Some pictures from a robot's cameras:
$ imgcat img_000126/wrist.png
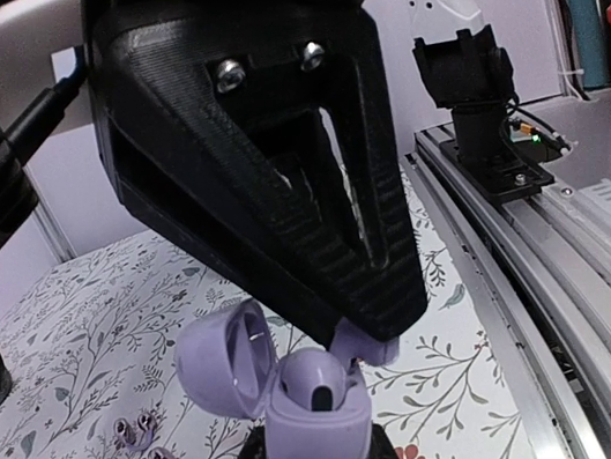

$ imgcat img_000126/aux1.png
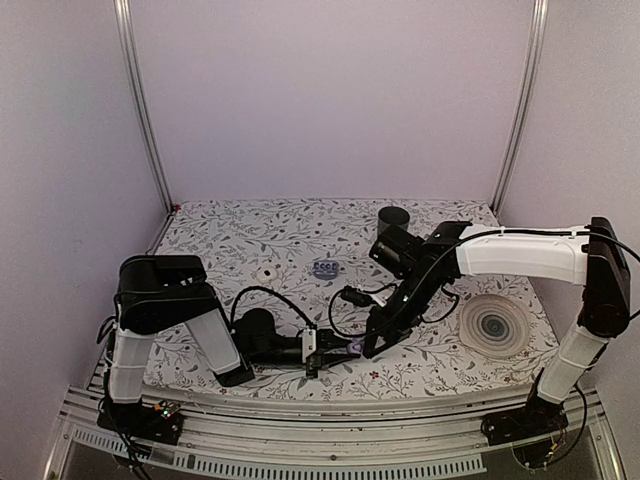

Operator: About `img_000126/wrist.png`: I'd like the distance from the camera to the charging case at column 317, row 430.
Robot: Somewhere near 0.058 metres.
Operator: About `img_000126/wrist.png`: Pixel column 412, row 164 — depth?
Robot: That's 0.541 metres.
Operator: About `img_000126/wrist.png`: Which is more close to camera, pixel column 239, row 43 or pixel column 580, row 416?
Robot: Pixel column 239, row 43 sits closer.
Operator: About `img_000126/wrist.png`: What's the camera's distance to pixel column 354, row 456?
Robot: Its depth is about 0.060 metres.
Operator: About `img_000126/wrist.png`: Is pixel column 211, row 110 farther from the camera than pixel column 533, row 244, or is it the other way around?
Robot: Pixel column 533, row 244 is further.
